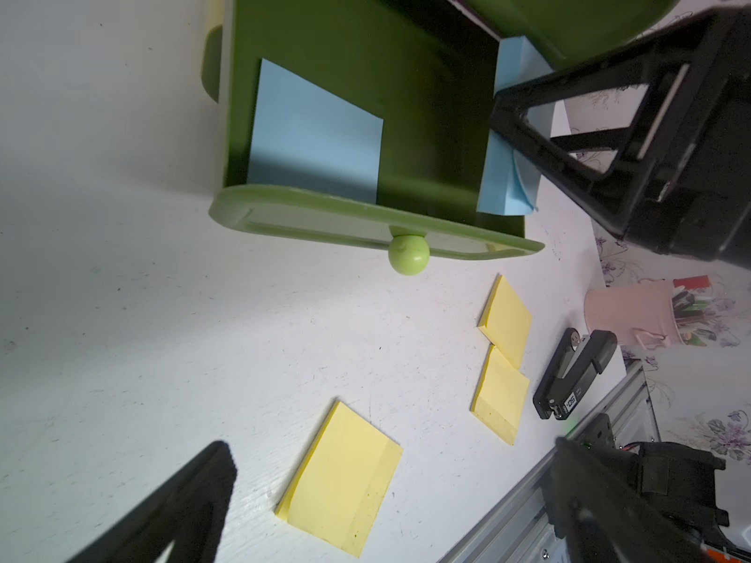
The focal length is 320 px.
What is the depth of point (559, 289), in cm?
49.3
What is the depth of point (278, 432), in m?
0.22
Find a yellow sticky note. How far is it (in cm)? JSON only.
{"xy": [334, 495], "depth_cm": 23.1}
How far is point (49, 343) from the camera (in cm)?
16.0
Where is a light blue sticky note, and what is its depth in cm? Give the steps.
Location: (316, 135)
Endpoints: (253, 120), (380, 141)
Size in the image = √((380 − 253)² + (141 − 120)²) = 129 px
Real size ≈ 7.5 cm
Depth = focal length × real size ÷ size in the image = 320 × 7.5 ÷ 129 = 18.6 cm
